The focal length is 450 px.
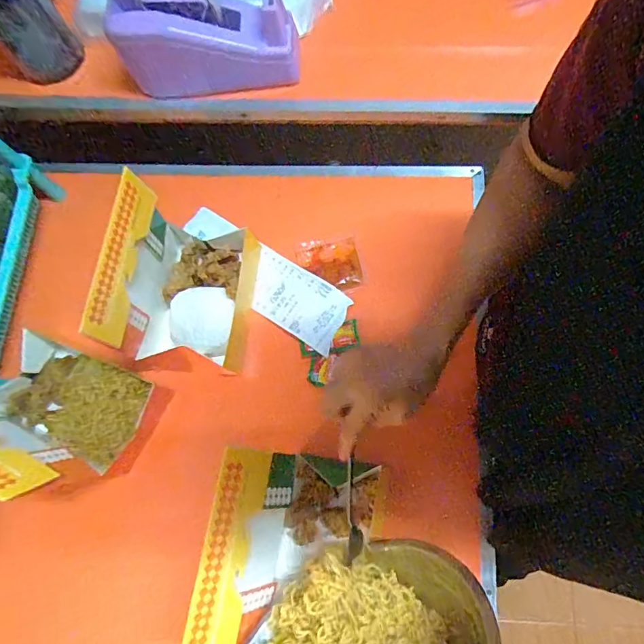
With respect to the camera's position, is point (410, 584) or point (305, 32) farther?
point (305, 32)

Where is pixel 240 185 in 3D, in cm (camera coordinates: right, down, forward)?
(-10.8, -18.9, 66.1)

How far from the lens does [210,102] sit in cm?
58.0

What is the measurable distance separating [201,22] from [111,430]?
462 millimetres

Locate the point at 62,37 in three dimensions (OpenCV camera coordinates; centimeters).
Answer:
(-32.2, -35.8, 64.0)

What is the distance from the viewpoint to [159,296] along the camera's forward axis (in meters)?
0.615

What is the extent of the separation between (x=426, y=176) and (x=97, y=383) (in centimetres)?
49.3

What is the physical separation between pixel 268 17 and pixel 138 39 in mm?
141

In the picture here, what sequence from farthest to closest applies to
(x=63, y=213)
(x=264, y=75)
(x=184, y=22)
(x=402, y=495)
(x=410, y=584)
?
(x=63, y=213), (x=264, y=75), (x=184, y=22), (x=402, y=495), (x=410, y=584)

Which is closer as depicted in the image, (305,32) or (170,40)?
(170,40)

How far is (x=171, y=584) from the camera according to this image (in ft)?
1.784

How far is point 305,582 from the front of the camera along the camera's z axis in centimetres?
40.5

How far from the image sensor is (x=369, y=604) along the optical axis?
0.375 metres

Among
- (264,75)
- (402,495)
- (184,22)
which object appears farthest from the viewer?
(264,75)

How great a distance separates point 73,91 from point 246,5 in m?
0.242

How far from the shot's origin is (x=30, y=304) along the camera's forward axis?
652mm

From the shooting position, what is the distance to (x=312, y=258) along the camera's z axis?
0.604 m

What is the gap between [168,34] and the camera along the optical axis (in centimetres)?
52.1

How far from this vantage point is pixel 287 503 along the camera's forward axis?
45.3 cm

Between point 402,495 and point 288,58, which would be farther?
point 288,58

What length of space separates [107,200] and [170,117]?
185 millimetres

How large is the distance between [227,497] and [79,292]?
0.443 metres

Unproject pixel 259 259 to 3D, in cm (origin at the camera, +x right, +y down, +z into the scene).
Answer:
(-7.8, -8.0, 62.2)
